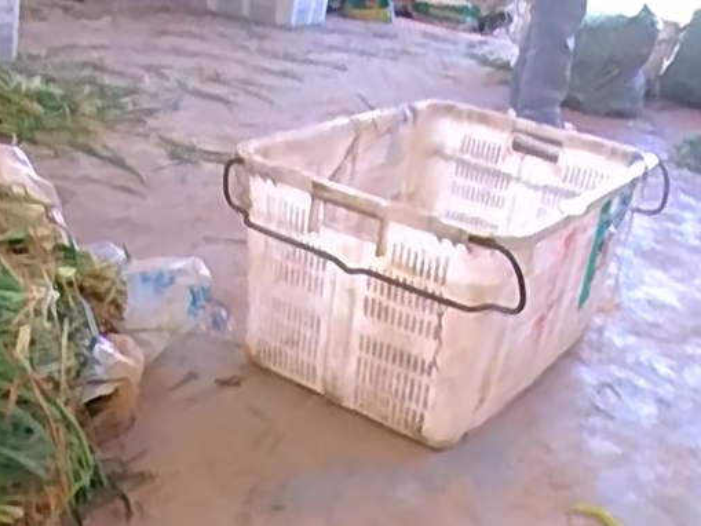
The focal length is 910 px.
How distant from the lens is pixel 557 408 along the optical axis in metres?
1.502

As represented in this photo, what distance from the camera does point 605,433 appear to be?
57.19 inches

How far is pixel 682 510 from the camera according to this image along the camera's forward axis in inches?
50.85

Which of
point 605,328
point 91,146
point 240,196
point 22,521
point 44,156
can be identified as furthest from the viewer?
point 91,146

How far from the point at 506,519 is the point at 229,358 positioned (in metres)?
0.516

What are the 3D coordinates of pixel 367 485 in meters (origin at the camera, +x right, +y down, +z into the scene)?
(0.022, 0.300, 1.231)

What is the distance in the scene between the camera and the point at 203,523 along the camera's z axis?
1.108m

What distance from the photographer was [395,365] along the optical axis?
1.313m

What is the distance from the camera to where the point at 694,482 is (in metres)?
1.363

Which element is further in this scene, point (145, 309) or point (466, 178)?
point (466, 178)

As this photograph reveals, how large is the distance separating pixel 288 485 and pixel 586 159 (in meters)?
0.895

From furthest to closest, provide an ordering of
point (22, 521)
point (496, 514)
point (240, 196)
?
point (240, 196), point (496, 514), point (22, 521)

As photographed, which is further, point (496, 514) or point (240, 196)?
point (240, 196)

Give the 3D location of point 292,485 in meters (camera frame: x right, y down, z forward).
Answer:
(-0.078, 0.298, 1.221)

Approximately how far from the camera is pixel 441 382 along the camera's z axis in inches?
49.95

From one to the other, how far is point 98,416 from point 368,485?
14.74 inches

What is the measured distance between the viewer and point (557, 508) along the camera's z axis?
1235 millimetres

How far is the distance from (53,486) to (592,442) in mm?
869

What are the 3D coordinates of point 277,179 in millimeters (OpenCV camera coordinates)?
(-110, -125, 1369)

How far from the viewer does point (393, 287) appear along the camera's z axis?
1274mm

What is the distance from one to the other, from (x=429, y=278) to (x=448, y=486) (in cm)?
28.4

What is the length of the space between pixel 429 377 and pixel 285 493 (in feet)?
0.834

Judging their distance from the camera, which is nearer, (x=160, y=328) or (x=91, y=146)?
(x=160, y=328)
